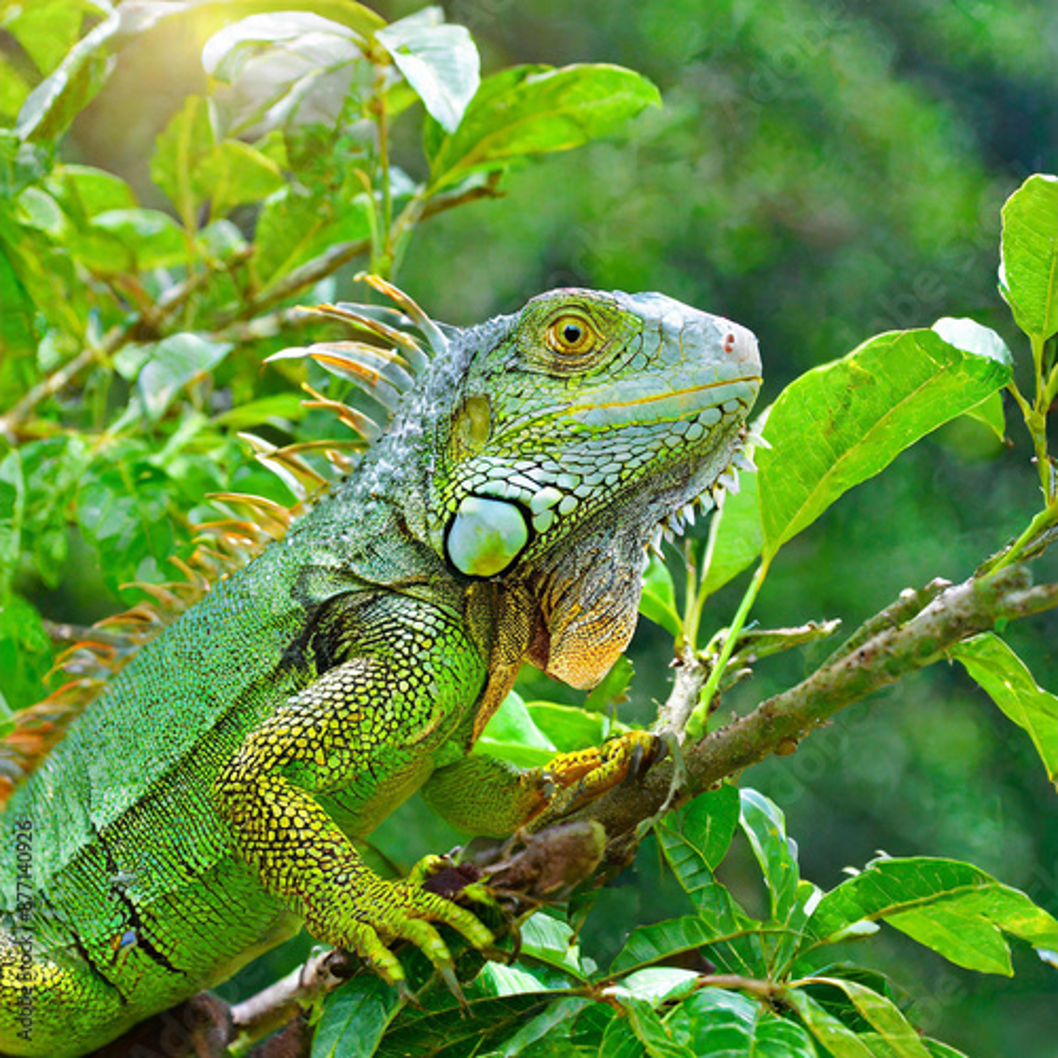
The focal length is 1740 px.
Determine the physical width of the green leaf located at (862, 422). I'd say 26 mm.
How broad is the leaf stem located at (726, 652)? I'd estimate 3 mm.
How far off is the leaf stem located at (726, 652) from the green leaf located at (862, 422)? Straight line: 64 mm.
